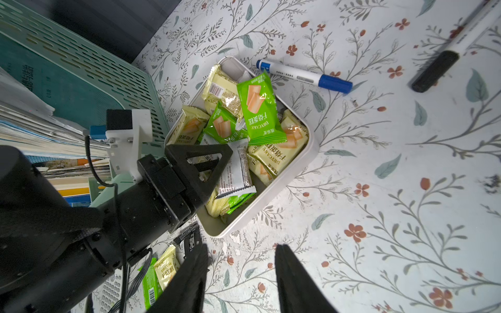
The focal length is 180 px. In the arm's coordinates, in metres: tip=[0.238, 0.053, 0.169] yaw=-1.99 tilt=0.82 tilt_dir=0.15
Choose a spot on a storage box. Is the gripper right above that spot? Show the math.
Storage box: pixel (275, 188)
Going straight down, the gripper lands at: (305, 217)
Offset right in the picture ≈ -0.025 m
Offset up in the picture ≈ 0.035 m
Picture right, in the arm's axes = (cos(yaw), sin(yaw)) = (cos(-1.99), sin(-1.99)) = (-0.407, -0.913)
Picture up, in the arm's axes = (-sin(yaw), cos(yaw)) = (0.913, -0.407)
Move = offset right × picture right + offset up × picture up = -0.025 × (-0.407, -0.913) + 0.035 × (0.913, -0.407) = (0.042, 0.009) m
Goal = tip + move = (0.238, 0.053) + (0.042, 0.009) = (0.280, 0.062) m
Length of the move = √(0.042² + 0.009²) = 0.043 m
Lined up (within 0.02 m)? 0.043 ≥ 0.02, so no
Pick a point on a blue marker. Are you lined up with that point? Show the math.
Blue marker: pixel (303, 75)
Going straight down, the gripper lands at: (305, 217)
Offset right in the picture ≈ 0.013 m
Offset up in the picture ≈ 0.179 m
Picture right, in the arm's axes = (cos(yaw), sin(yaw)) = (cos(-1.99), sin(-1.99)) = (-0.407, -0.913)
Picture up, in the arm's axes = (-sin(yaw), cos(yaw)) = (0.913, -0.407)
Move = offset right × picture right + offset up × picture up = 0.013 × (-0.407, -0.913) + 0.179 × (0.913, -0.407) = (0.158, -0.085) m
Goal = tip + move = (0.238, 0.053) + (0.158, -0.085) = (0.396, -0.032) m
Length of the move = √(0.158² + (-0.085)²) = 0.179 m
Lined up (within 0.02 m)? 0.179 ≥ 0.02, so no
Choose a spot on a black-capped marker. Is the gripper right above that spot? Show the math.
Black-capped marker: pixel (447, 54)
Going straight down, the gripper lands at: (305, 217)
Offset right in the picture ≈ 0.150 m
Offset up in the picture ≈ 0.155 m
Picture right, in the arm's axes = (cos(yaw), sin(yaw)) = (cos(-1.99), sin(-1.99)) = (-0.407, -0.913)
Picture up, in the arm's axes = (-sin(yaw), cos(yaw)) = (0.913, -0.407)
Move = offset right × picture right + offset up × picture up = 0.150 × (-0.407, -0.913) + 0.155 × (0.913, -0.407) = (0.080, -0.200) m
Goal = tip + move = (0.238, 0.053) + (0.080, -0.200) = (0.318, -0.147) m
Length of the move = √(0.080² + (-0.200)²) = 0.215 m
Lined up (within 0.02 m)? 0.215 ≥ 0.02, so no
